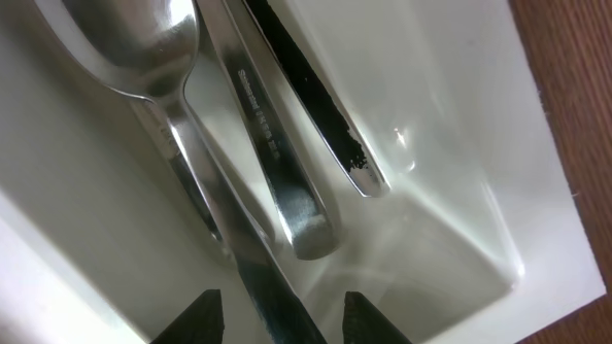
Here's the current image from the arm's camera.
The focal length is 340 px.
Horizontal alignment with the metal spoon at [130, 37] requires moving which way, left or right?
left

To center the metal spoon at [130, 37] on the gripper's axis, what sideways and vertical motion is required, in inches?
left 1.8; up 2.7

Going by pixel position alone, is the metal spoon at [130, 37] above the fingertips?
yes

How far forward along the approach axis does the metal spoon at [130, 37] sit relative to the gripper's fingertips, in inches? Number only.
1.6

